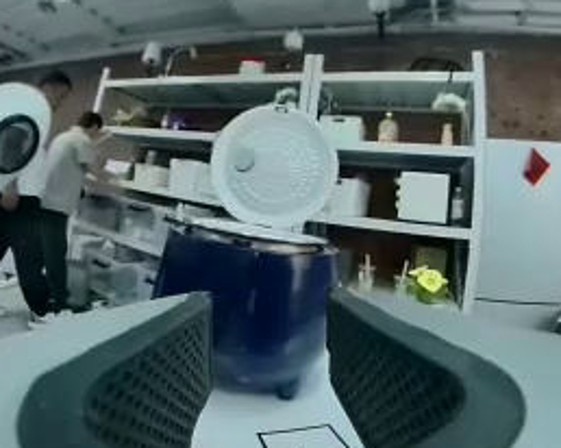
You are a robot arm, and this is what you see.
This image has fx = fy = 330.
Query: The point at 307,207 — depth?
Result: 0.66 metres.
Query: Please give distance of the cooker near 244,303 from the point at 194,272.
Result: 0.08 metres.
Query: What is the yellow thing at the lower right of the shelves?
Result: Yellow flowers
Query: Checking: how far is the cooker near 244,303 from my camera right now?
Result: 0.41 metres.
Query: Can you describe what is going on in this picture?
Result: A dark blue pot-like appliance with its round white top tilted open stands on a white surface, between the two dark jaws of a gripper. Behind it are white shelves holding boxes, bottles and other items against a brown wall. Two people stand on the left side of the room, near the shelves.
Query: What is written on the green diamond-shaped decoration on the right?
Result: The diamond-shaped decoration is red, not green, and no writing can be made out on it.
